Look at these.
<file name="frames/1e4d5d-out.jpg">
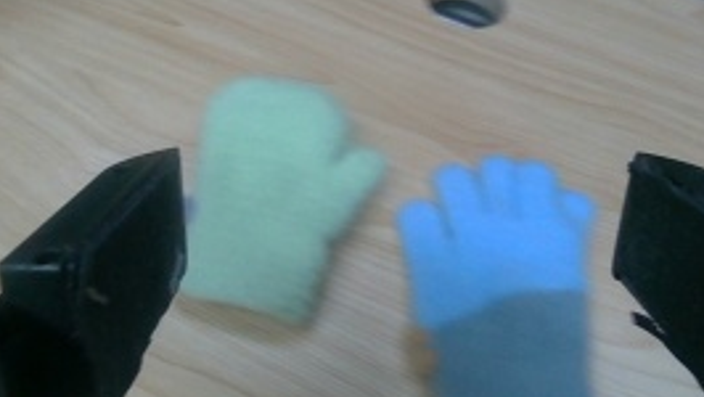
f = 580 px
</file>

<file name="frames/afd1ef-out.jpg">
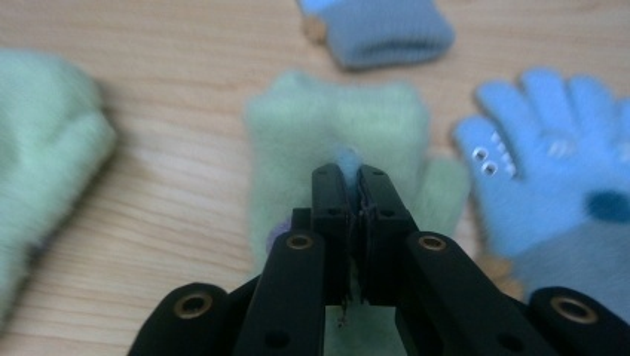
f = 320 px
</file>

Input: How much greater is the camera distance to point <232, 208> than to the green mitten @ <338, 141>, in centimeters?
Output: Seen from the camera, point <232, 208> lies further off than the green mitten @ <338, 141> by about 3.4 cm.
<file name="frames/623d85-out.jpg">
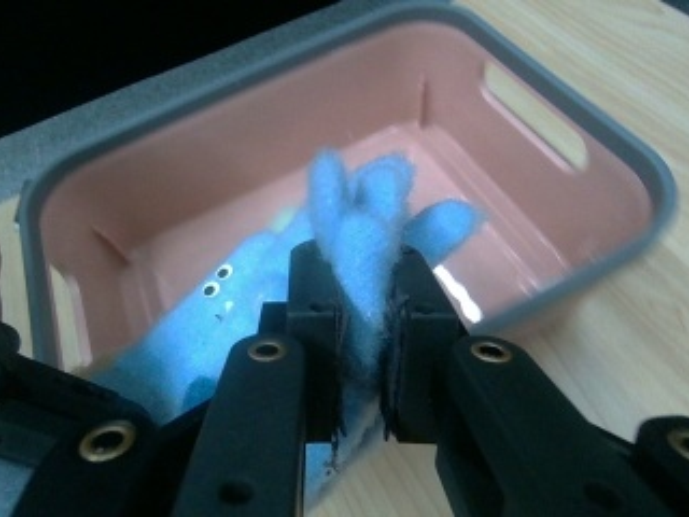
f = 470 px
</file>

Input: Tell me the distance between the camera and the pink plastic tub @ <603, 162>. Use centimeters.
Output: In camera coordinates, the pink plastic tub @ <603, 162> has a depth of 22.3 cm.
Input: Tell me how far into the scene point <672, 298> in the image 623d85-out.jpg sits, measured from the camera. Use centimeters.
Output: Point <672, 298> in the image 623d85-out.jpg appears at a camera distance of 26.3 cm.
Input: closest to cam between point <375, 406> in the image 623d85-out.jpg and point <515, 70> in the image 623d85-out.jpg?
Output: Between point <375, 406> in the image 623d85-out.jpg and point <515, 70> in the image 623d85-out.jpg, the one more in the foreground is point <375, 406> in the image 623d85-out.jpg.
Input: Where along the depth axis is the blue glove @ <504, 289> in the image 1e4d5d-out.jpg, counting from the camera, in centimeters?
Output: Looking through the camera, the blue glove @ <504, 289> in the image 1e4d5d-out.jpg is about 23.5 cm away.
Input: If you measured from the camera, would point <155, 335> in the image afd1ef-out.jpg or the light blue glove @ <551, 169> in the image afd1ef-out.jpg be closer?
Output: Looking at point <155, 335> in the image afd1ef-out.jpg and the light blue glove @ <551, 169> in the image afd1ef-out.jpg, what sits nearer the lens is point <155, 335> in the image afd1ef-out.jpg.
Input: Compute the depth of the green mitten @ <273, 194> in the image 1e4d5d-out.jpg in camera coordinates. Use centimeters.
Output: The green mitten @ <273, 194> in the image 1e4d5d-out.jpg appears at a camera distance of 24.3 cm.
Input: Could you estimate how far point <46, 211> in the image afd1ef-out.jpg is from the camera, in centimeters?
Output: The range from the camera to point <46, 211> in the image afd1ef-out.jpg is 11.6 cm.
